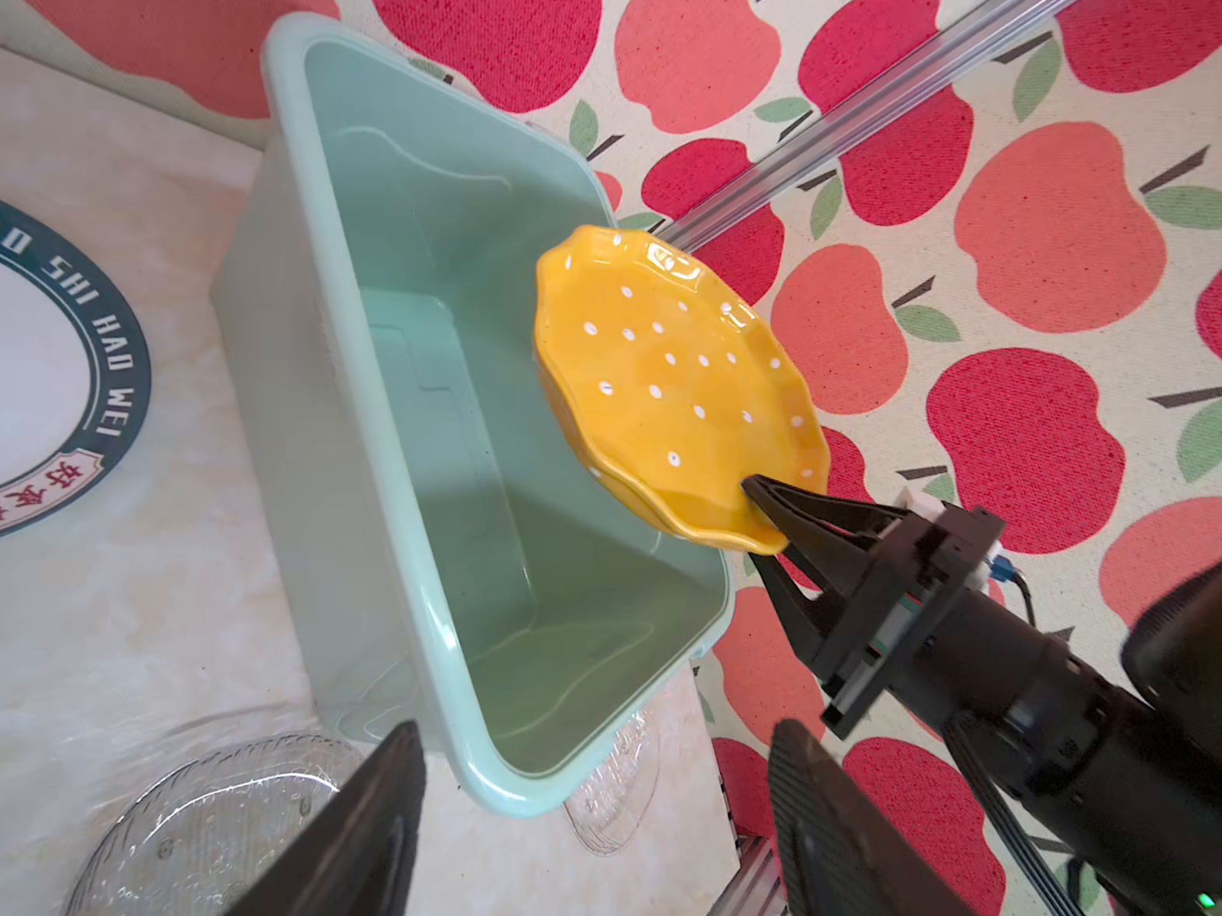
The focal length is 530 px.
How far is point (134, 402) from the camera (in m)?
0.297
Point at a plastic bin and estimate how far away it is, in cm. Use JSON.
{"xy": [499, 612], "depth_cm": 45.9}
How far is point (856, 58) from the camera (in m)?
0.538
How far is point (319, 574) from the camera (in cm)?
30.5
